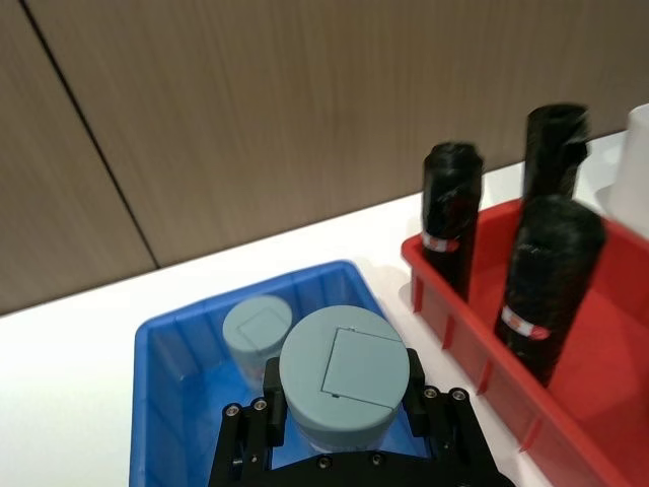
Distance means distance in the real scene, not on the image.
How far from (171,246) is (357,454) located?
1.238 ft

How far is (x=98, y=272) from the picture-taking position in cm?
44.0

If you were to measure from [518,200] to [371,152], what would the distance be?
17.9 cm

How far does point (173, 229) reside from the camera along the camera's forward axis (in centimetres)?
44.4

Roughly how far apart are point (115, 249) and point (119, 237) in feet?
0.05

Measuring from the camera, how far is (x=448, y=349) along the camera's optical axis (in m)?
0.33

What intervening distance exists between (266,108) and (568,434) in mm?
359

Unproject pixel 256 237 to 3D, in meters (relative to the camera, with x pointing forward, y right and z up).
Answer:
(0.490, -0.086, 0.001)

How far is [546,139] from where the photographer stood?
29.8 cm

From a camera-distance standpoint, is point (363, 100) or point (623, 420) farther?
point (363, 100)

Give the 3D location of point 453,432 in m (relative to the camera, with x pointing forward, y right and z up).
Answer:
(0.150, 0.048, -0.073)

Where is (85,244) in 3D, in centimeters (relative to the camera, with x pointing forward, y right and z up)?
(41.7, -25.3, -0.5)

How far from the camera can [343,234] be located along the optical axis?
0.48 meters

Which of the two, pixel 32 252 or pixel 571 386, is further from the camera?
pixel 32 252

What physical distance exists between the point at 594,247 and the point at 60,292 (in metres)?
0.49

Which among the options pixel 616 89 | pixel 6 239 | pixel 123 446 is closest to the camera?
pixel 123 446

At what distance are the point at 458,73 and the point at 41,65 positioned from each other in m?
0.41

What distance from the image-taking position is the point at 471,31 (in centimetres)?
43.3

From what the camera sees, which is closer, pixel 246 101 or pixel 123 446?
pixel 123 446

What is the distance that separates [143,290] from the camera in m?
0.43

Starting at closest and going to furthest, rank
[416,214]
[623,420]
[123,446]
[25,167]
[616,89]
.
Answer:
[623,420]
[123,446]
[25,167]
[416,214]
[616,89]

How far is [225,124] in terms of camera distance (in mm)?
399

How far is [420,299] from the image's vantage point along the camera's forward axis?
357mm
